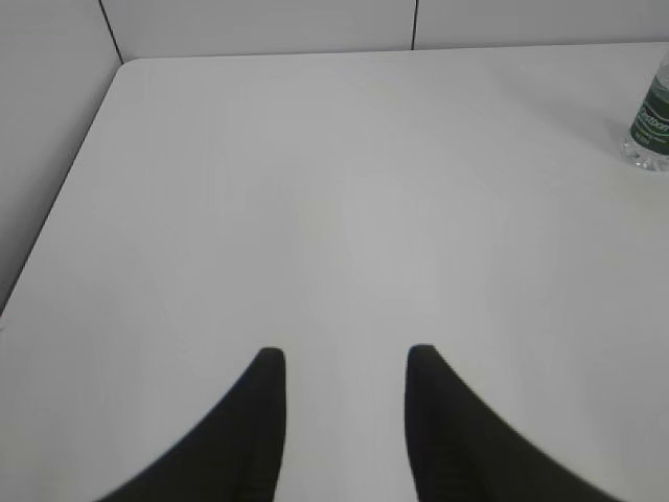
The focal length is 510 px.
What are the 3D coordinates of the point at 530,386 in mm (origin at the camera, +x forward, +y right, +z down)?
(372, 141, 109)

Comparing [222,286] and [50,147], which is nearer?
[222,286]

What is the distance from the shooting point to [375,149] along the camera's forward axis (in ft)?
1.83

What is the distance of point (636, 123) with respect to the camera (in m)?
0.52

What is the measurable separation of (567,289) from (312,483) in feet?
0.83

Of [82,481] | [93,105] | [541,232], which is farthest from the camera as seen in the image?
[93,105]

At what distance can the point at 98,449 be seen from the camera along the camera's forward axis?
352 mm

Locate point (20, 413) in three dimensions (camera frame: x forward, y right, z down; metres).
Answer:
(0.371, -0.224, 0.128)

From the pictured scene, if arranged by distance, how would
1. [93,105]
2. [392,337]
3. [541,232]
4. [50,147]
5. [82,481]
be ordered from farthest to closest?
[93,105] → [50,147] → [541,232] → [392,337] → [82,481]

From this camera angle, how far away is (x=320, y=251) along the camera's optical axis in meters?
0.46

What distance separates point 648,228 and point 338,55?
42.5 cm

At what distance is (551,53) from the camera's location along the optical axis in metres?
0.68

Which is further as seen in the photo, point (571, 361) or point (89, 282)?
point (89, 282)

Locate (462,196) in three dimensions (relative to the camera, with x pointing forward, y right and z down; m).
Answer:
(0.504, 0.125, -0.037)

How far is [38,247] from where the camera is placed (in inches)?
18.77

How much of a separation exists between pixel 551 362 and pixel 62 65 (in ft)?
1.85

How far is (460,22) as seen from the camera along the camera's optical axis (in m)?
0.67

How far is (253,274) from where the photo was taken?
0.45m

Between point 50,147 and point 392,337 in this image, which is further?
point 50,147

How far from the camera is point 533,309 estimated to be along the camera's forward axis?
0.41 meters

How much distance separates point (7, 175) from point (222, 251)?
0.686ft

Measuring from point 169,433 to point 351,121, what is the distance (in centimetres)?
37.8

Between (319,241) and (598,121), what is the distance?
0.35 metres
